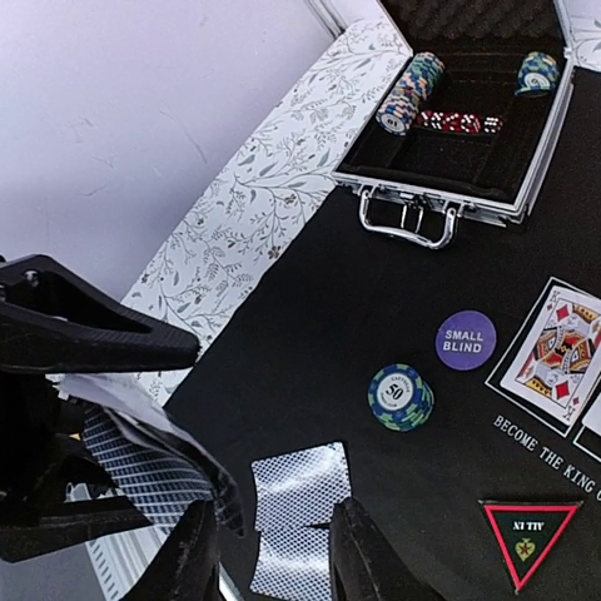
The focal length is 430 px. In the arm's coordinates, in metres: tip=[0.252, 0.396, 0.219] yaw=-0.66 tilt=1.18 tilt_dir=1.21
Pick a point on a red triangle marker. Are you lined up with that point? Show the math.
Red triangle marker: at (529, 529)
Spot straight below the gripper: (464, 531)
Error right in the image ≈ 0.042 m
Error up in the image ≈ -0.009 m
Image right, in the arm's axes = (cos(yaw), sin(yaw)) = (cos(-0.66), sin(-0.66)) = (0.790, -0.613)
Image up, in the arm's axes = (-sin(yaw), cos(yaw)) = (0.613, 0.790)
Move = error right × image right + error up × image up = 0.042 × (0.790, -0.613) + (-0.009) × (0.613, 0.790) = (0.028, -0.033) m
Target = tip + move = (0.252, 0.396) + (0.028, -0.033) = (0.280, 0.363) m
Length of the move = √(0.028² + (-0.033)²) = 0.043 m
Lined up (within 0.02 m)? 0.043 ≥ 0.02, so no
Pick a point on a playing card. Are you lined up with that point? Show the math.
Playing card: at (556, 369)
Spot straight below the gripper: (464, 531)
Error right in the image ≈ 0.086 m
Error up in the image ≈ 0.086 m
Image right, in the arm's axes = (cos(yaw), sin(yaw)) = (cos(-0.66), sin(-0.66)) = (0.790, -0.613)
Image up, in the arm's axes = (-sin(yaw), cos(yaw)) = (0.613, 0.790)
Move = error right × image right + error up × image up = 0.086 × (0.790, -0.613) + 0.086 × (0.613, 0.790) = (0.121, 0.015) m
Target = tip + move = (0.252, 0.396) + (0.121, 0.015) = (0.373, 0.411) m
Length of the move = √(0.121² + 0.015²) = 0.122 m
Lined up (within 0.02 m)? 0.122 ≥ 0.02, so no
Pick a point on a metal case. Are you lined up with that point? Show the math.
Metal case: at (417, 199)
Spot straight below the gripper: (464, 531)
Error right in the image ≈ 0.034 m, ignoring height (the point only appears left of the landing spot because of the viewpoint)
Error up in the image ≈ 0.263 m
Image right, in the arm's axes = (cos(yaw), sin(yaw)) = (cos(-0.66), sin(-0.66)) = (0.790, -0.613)
Image up, in the arm's axes = (-sin(yaw), cos(yaw)) = (0.613, 0.790)
Move = error right × image right + error up × image up = 0.034 × (0.790, -0.613) + 0.263 × (0.613, 0.790) = (0.188, 0.187) m
Target = tip + move = (0.252, 0.396) + (0.188, 0.187) = (0.440, 0.583) m
Length of the move = √(0.188² + 0.187²) = 0.265 m
Lined up (within 0.02 m)? 0.265 ≥ 0.02, so no
